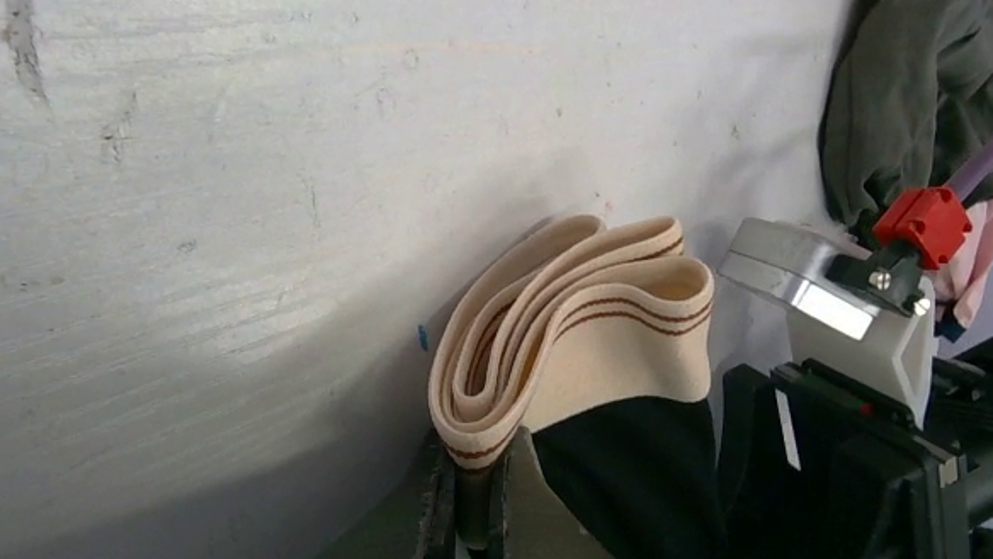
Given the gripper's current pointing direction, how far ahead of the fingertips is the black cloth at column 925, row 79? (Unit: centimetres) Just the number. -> 20.7
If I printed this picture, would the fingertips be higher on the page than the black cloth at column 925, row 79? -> no
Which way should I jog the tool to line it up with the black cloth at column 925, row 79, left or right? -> right
